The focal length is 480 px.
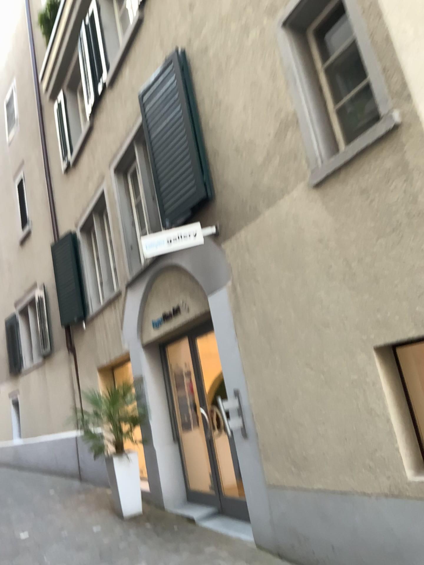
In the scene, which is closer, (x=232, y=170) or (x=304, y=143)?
(x=304, y=143)

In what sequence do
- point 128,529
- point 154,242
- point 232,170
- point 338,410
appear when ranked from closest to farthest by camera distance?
1. point 338,410
2. point 232,170
3. point 154,242
4. point 128,529

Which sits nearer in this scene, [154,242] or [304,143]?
[304,143]

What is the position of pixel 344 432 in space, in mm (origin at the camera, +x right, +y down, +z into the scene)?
(836, 963, 3018)

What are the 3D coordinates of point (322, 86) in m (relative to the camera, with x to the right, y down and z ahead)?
(0.77, -1.38, 3.36)

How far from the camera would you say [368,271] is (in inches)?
110

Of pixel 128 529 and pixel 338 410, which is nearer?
pixel 338 410

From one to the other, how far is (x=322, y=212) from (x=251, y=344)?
1289 millimetres

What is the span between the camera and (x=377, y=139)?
2.70 meters

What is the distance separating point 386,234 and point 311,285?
696 mm

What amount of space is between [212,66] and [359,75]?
1535 mm

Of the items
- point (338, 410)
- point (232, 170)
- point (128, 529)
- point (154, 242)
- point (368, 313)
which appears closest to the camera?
point (368, 313)

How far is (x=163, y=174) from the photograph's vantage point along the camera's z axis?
4785 millimetres

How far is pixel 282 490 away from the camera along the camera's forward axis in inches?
142

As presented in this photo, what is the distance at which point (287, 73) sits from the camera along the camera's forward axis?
10.9 feet

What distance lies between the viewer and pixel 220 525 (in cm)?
453

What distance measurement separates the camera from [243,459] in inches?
159

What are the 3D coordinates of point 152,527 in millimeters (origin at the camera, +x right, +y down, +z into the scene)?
(-615, 2509, 4836)

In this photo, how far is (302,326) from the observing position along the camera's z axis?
3.32m

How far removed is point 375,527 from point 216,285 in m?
2.25

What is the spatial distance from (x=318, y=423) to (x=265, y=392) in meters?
0.59

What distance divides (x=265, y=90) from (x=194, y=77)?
1218 mm

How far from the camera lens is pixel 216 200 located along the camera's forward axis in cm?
426
